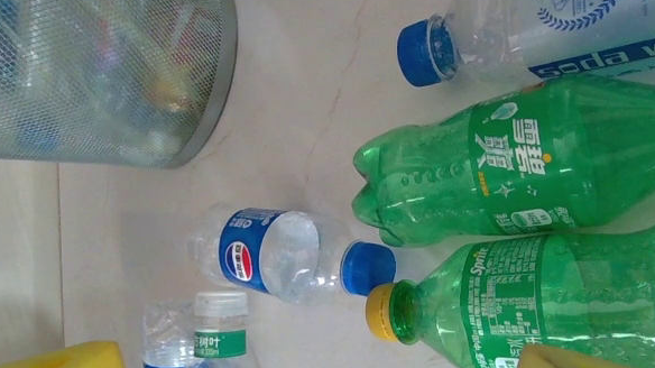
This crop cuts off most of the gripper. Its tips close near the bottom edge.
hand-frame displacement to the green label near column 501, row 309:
Right by 6.8 centimetres, down by 3.6 centimetres and forward by 6.2 centimetres.
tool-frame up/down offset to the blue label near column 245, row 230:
Down by 7.0 centimetres.
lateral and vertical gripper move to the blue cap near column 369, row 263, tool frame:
Right by 2.7 centimetres and down by 6.2 centimetres.
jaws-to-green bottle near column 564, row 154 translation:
Right by 8.6 centimetres, up by 2.0 centimetres and forward by 7.8 centimetres.
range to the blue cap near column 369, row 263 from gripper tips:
14.8 centimetres.
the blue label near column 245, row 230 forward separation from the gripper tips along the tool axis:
18.0 centimetres.
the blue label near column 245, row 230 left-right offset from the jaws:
Left by 4.8 centimetres.
